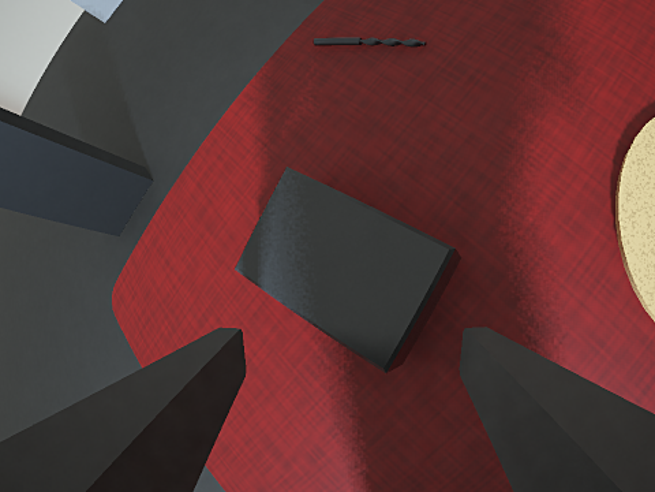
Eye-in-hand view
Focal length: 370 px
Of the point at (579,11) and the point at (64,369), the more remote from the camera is the point at (64,369).
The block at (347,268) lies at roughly 0.111 m from the camera.
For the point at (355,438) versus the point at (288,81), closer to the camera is the point at (355,438).
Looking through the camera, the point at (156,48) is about 1.831 m away.
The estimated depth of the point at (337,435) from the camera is 0.127 m.
